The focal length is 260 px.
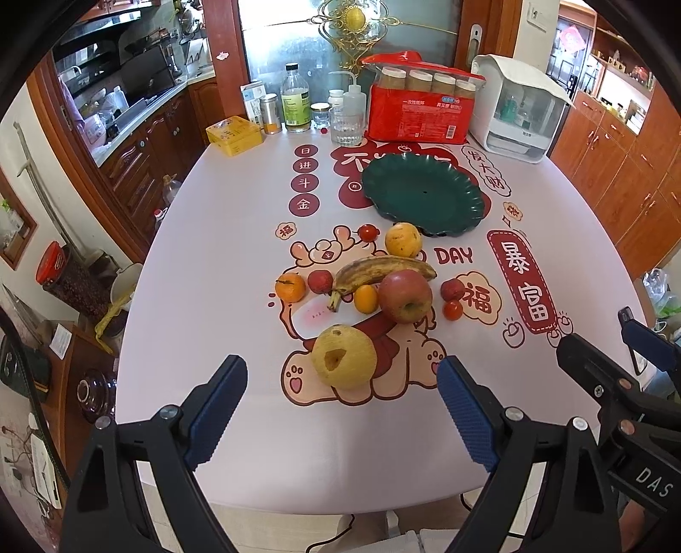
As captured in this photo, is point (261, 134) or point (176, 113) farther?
point (176, 113)

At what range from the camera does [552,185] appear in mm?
538

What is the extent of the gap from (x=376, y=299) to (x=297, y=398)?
0.513 feet

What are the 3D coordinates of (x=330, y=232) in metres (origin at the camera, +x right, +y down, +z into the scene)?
(-0.015, -0.091, 0.418)

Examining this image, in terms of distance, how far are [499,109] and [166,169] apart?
1.817m

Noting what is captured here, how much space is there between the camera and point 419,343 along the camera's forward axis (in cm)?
32.2

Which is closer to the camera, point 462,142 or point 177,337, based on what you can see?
point 177,337

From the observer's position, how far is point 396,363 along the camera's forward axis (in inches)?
12.17

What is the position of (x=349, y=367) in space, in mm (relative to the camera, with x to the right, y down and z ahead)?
(10, 80, 257)

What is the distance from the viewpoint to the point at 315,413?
279 mm

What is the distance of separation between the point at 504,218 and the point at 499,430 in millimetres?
515

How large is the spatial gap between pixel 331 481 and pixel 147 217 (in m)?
1.575

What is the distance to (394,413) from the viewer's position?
0.913 feet

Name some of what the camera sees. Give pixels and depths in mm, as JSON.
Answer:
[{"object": "spotted banana", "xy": [381, 272], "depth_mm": 343}, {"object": "small kumquat", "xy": [366, 299], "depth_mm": 327}, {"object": "table", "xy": [204, 298], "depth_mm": 358}, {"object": "empty green plate", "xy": [422, 194], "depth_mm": 459}, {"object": "yellow pear", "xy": [344, 356], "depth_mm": 260}, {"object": "cherry tomato", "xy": [367, 232], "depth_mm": 391}]

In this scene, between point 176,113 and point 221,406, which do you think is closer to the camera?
point 221,406

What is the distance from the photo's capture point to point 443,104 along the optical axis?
0.481m

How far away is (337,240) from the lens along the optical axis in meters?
0.409

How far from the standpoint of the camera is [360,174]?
502 millimetres
